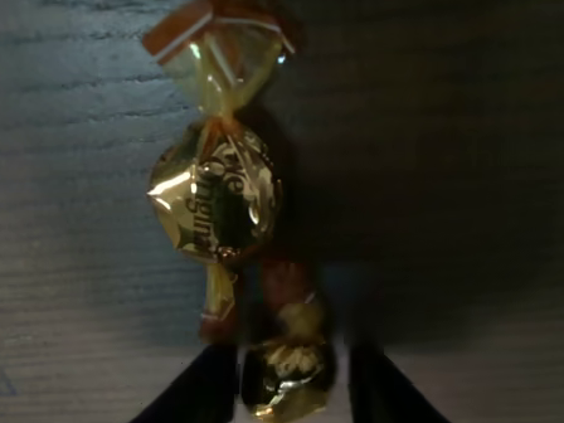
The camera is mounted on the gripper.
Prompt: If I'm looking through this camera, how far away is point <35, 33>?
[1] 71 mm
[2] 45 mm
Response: 1

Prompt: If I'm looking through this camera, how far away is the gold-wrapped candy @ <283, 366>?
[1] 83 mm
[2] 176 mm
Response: 1

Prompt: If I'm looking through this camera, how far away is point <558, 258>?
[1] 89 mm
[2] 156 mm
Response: 1

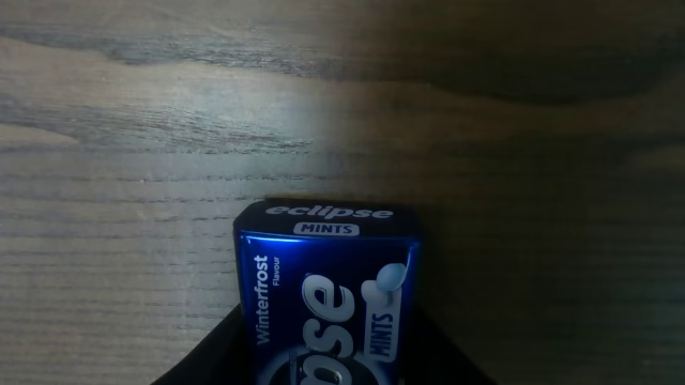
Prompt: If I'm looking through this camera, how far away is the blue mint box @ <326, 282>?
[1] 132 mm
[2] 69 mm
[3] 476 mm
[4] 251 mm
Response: 2

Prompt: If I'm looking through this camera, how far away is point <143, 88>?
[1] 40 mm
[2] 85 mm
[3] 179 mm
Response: 2

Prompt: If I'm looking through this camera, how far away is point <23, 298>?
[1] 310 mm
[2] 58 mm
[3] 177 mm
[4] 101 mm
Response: 4

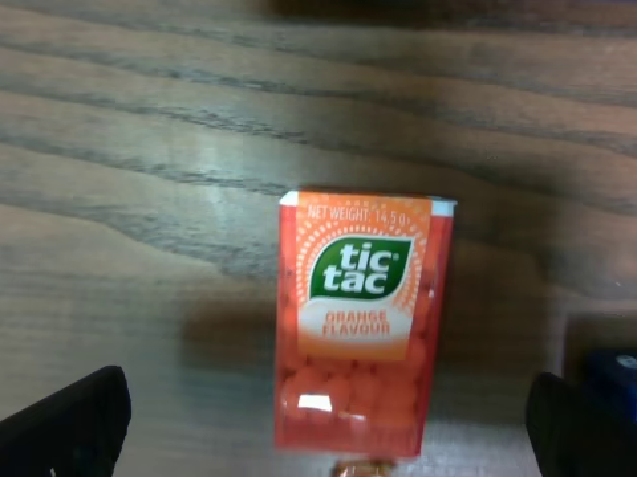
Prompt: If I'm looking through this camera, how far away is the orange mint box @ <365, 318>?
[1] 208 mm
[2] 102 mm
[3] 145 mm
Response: 2

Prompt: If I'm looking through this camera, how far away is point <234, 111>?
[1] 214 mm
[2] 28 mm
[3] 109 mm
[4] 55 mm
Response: 3

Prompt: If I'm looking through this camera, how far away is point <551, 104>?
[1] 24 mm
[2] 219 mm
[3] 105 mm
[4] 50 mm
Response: 3

